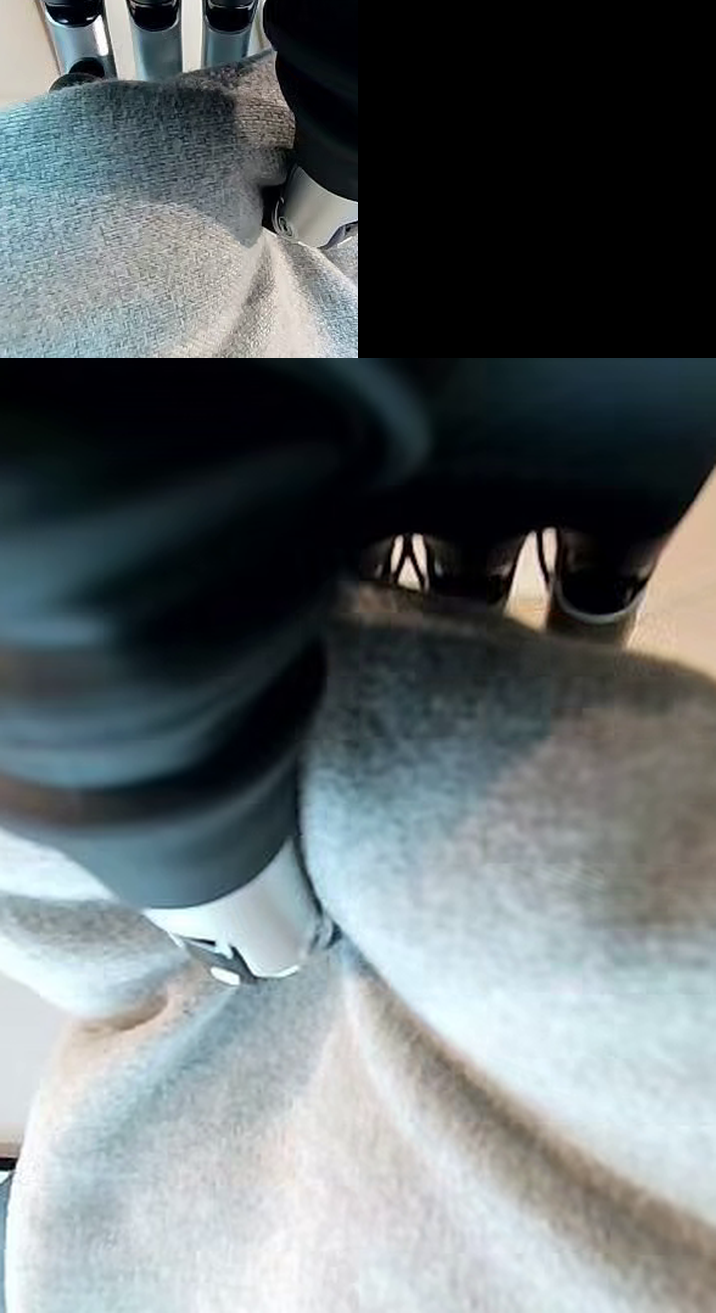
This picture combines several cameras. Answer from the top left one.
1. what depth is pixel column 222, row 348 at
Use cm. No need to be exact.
9 cm.
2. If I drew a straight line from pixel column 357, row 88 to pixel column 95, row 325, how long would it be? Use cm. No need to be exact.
7 cm.
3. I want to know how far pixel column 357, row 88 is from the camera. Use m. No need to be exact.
0.05 m.
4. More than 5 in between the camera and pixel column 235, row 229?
No.
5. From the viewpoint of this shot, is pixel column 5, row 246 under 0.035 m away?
No.
